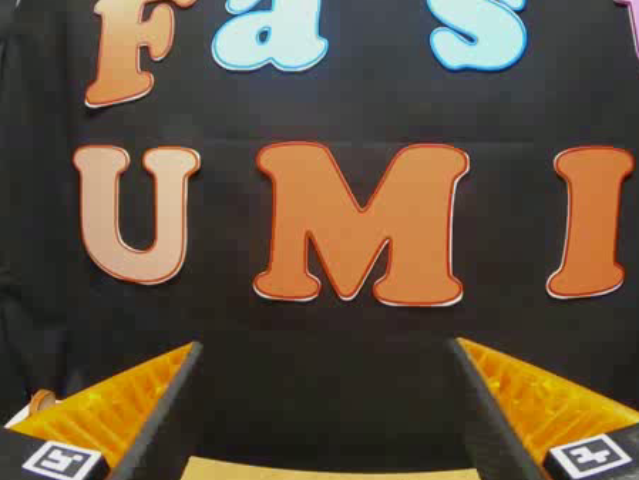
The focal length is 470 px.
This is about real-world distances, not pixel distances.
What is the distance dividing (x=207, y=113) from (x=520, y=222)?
605mm

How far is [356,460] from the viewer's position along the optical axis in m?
0.847

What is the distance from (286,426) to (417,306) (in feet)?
1.258

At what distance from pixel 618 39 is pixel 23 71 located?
1289mm

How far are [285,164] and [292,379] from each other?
18.00 inches

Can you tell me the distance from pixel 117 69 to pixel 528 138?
32.32 inches

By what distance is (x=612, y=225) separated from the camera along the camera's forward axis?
0.705m

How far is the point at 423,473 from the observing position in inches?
30.02

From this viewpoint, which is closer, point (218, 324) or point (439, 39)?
point (439, 39)

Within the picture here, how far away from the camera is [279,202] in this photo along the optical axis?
809 millimetres

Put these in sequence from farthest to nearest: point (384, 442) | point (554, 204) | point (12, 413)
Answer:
point (12, 413) → point (384, 442) → point (554, 204)

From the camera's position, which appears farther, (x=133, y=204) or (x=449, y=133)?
(x=133, y=204)

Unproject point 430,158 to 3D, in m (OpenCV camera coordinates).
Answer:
(0.186, -0.151, 0.751)

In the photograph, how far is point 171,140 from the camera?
841 mm

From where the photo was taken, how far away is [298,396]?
2.796 ft

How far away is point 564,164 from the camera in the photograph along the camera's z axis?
70.7 cm

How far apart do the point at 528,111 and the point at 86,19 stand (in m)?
0.963

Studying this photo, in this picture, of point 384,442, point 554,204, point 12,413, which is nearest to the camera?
point 554,204

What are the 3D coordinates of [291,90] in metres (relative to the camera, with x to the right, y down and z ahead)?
(-0.052, -0.301, 0.786)

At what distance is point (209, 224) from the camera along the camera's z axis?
84.3 cm

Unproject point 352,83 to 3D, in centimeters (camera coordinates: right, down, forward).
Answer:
(5.7, -30.9, 76.4)

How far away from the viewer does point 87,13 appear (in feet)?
2.784

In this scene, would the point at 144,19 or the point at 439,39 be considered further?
the point at 144,19
